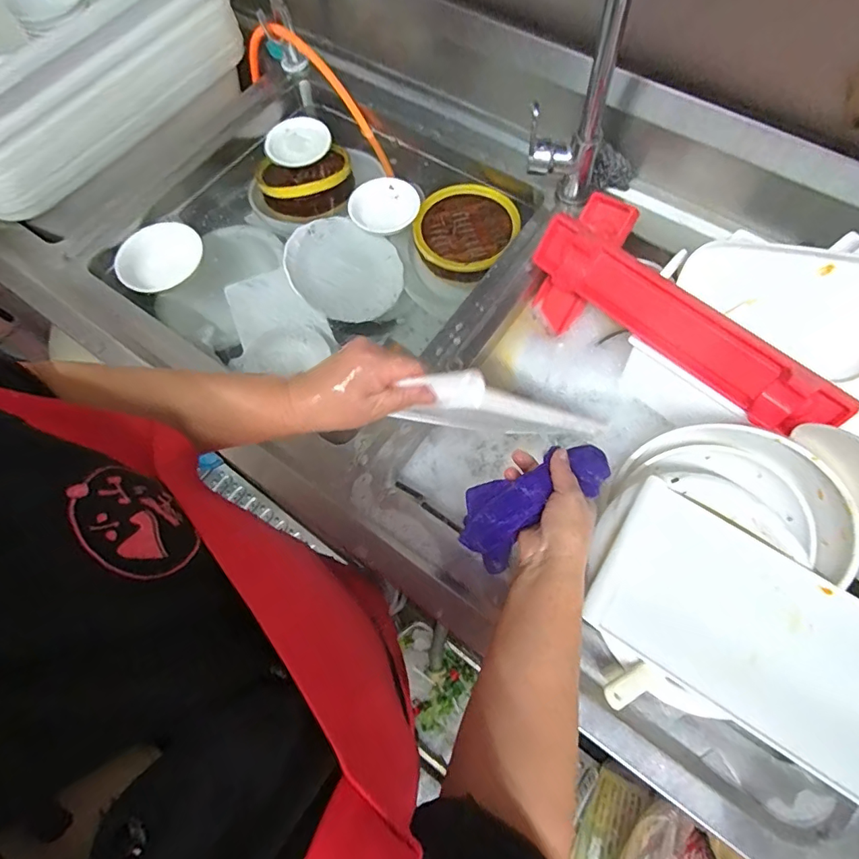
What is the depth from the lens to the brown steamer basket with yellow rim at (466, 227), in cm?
75.7
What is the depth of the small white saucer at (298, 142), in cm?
85.0
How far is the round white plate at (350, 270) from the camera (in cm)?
74.9
